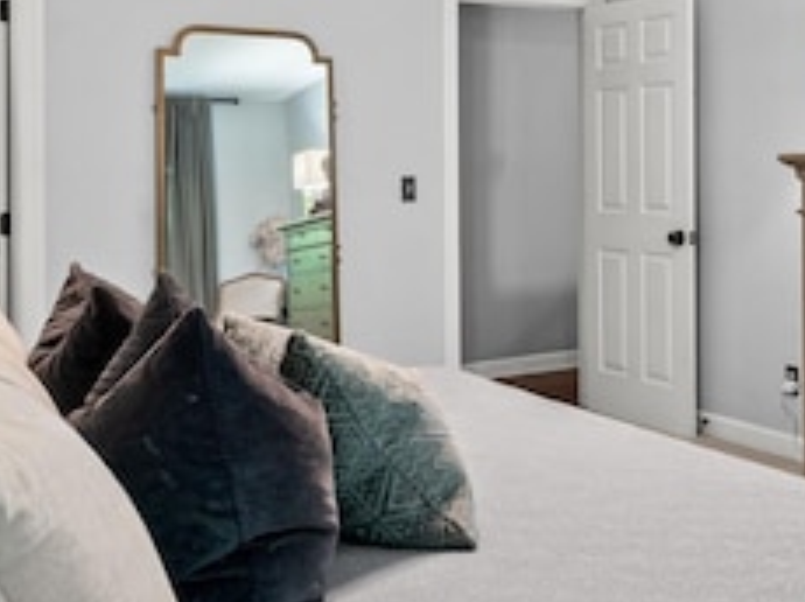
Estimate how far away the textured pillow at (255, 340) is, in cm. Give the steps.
Opposite edges: (218, 324), (289, 344)
Actual size ≈ 11.5 cm
Apparent size = √((289 − 218)² + (344 − 324)²) = 74 px
Focal length ≈ 1060 px
Distance from the camera = focal length × actual size / apparent size = 1060 × 11.5 / 74 = 164.7 cm
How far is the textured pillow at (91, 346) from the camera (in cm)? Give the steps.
Opposite edges: (120, 286), (61, 413)
Actual size ≈ 22.5 cm
Apparent size = √((120 − 61)² + (413 − 286)²) = 140 px
Distance from the camera = focal length × actual size / apparent size = 1060 × 22.5 / 140 = 170.4 cm
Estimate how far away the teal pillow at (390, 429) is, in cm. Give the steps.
Opposite edges: (291, 334), (473, 549)
Actual size ≈ 41.1 cm
Apparent size = √((473 − 291)² + (549 − 334)²) = 282 px
Distance from the camera = focal length × actual size / apparent size = 1060 × 41.1 / 282 = 154.5 cm
